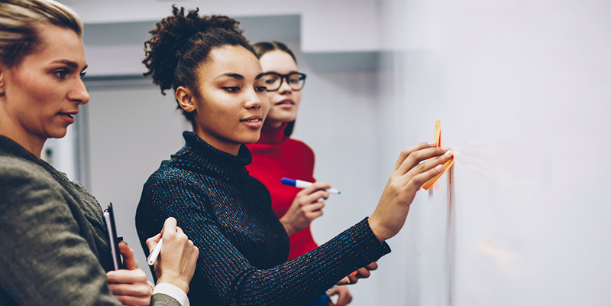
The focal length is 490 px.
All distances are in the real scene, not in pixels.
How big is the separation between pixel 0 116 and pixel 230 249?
15.7 inches

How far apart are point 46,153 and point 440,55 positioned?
263 centimetres

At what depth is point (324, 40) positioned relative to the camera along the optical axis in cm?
236

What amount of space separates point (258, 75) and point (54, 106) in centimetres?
45

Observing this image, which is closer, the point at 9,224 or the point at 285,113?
the point at 9,224

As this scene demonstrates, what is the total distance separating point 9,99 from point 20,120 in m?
0.03

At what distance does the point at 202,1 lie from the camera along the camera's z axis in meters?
2.49

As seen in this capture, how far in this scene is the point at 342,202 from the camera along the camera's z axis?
8.74 ft

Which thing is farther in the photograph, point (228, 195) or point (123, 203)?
point (123, 203)

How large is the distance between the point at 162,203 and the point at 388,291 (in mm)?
1478

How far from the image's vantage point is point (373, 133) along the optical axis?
2.65 meters

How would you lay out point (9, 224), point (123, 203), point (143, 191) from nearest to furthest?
point (9, 224) → point (143, 191) → point (123, 203)

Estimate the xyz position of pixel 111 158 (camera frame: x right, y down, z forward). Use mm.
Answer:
(-1134, 33, 2879)

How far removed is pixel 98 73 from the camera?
287 cm

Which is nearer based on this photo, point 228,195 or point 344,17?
point 228,195

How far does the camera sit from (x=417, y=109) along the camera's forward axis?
128 cm

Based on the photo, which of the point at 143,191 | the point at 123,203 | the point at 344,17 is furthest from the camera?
the point at 123,203

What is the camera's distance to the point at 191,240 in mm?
853

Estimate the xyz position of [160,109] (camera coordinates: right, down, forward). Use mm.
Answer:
(-845, -255, 2865)

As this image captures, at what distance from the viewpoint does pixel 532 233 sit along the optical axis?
1.86 feet

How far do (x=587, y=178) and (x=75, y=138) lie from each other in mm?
2927

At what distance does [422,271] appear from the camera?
1.25 m

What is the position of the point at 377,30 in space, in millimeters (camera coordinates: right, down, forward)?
(340, -577, 2324)
